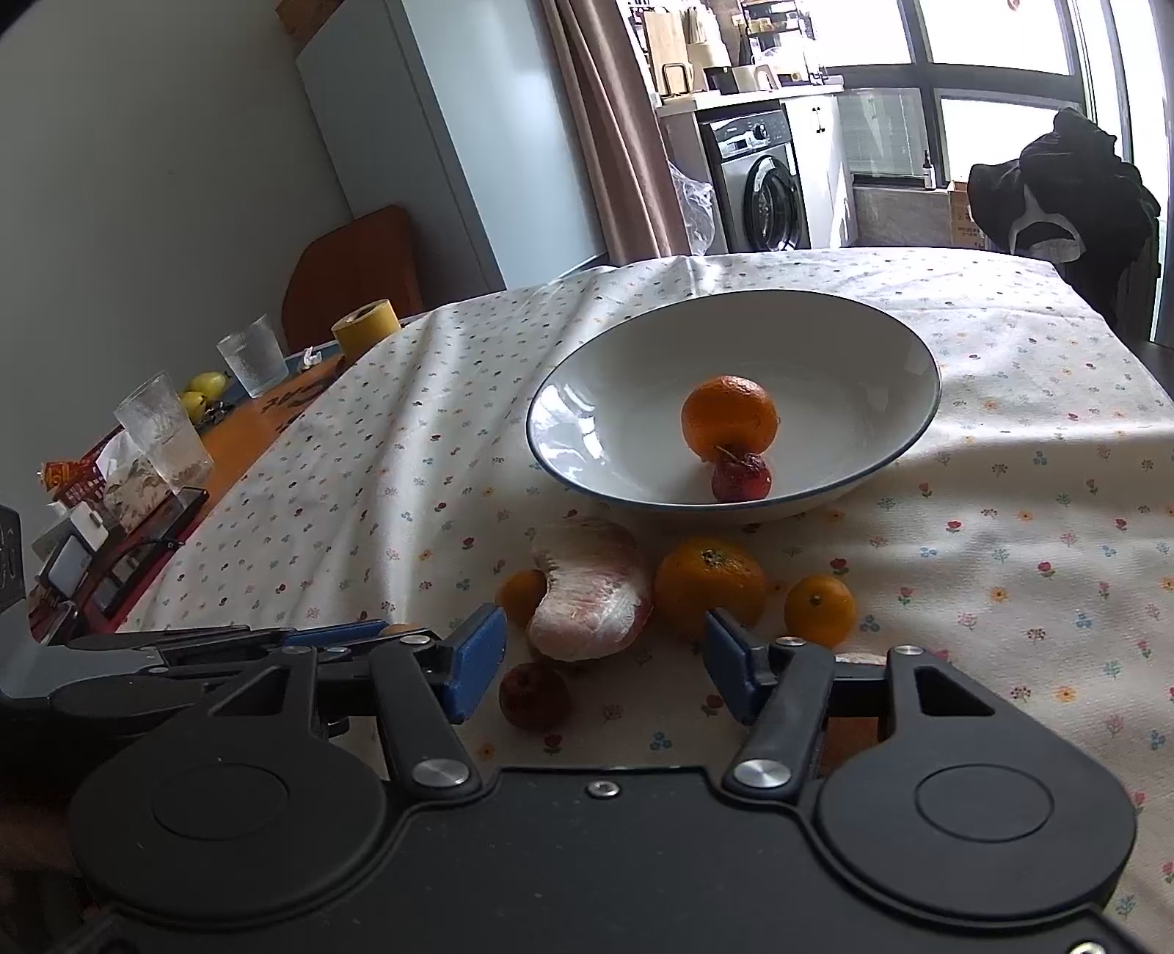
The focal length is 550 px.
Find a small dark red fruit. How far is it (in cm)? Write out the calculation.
Location: (739, 475)
Endpoints: (712, 473), (771, 483)
Apparent size = √((771 - 712)² + (483 - 473)²) = 60 px
Real size ≈ 2.5 cm
Distance = focal length × real size / apparent size = 550 × 2.5 / 60 = 22.9 cm
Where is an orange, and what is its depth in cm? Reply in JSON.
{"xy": [727, 412], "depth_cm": 23.4}
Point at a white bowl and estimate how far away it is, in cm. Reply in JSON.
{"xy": [853, 385], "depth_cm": 26.8}
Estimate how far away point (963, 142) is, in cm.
181.5
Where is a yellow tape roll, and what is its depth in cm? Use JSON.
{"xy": [373, 323], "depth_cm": 58.8}
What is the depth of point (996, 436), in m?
0.212
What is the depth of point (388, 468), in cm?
32.9
